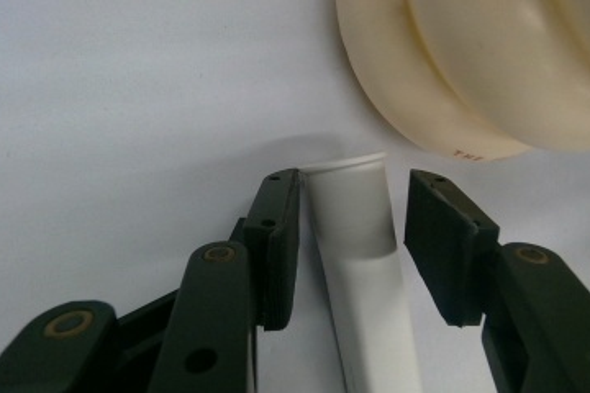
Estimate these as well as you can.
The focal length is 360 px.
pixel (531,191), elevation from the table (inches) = 0.0
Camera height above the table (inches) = 4.1
